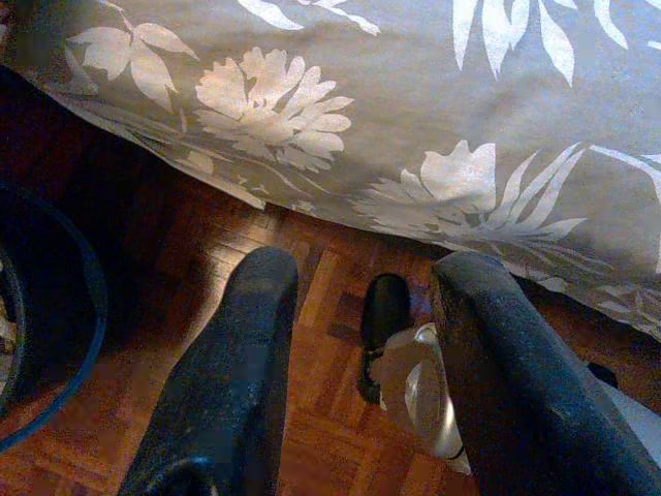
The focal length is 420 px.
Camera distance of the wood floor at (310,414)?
Approx. 26.1 inches.
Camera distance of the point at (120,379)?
Approx. 25.9 inches.
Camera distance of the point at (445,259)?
Approx. 3.9 inches.
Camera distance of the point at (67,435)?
Approx. 26.2 inches.
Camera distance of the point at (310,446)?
Approx. 26.1 inches.
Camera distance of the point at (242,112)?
Approx. 10.5 inches.
